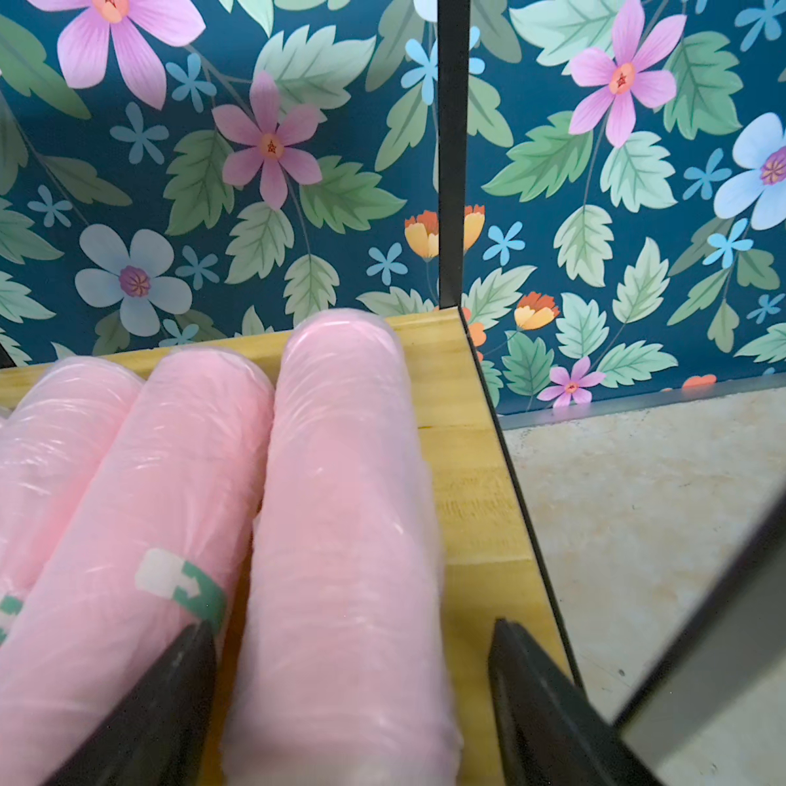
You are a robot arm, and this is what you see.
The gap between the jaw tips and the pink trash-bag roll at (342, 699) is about 0.8 in.
